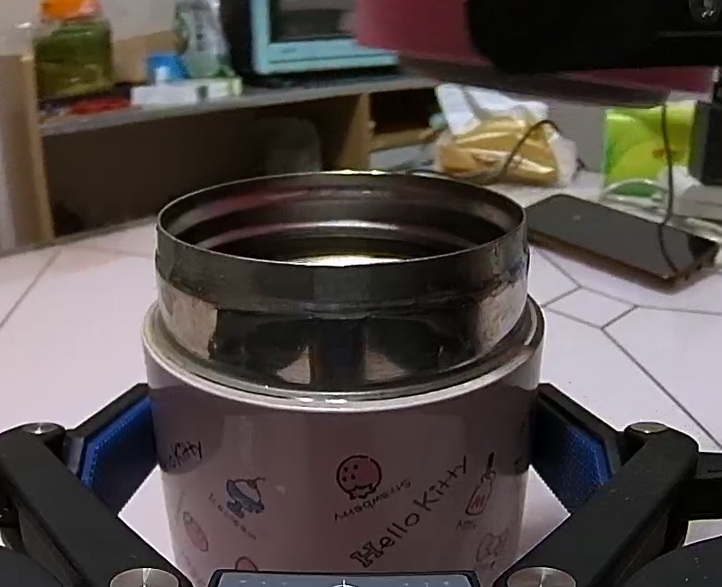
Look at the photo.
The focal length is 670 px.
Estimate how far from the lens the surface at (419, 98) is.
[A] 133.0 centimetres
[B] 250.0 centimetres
[A] 133.0 centimetres

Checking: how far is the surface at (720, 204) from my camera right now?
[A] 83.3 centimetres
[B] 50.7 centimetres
[B] 50.7 centimetres

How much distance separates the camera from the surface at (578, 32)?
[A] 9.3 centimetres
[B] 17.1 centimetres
[A] 9.3 centimetres

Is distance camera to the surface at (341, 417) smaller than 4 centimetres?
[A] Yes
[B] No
[B] No

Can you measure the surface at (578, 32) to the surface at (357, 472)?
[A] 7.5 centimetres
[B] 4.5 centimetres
[A] 7.5 centimetres

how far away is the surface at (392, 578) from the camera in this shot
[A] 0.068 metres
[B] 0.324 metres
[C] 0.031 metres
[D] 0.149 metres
[A] 0.068 metres

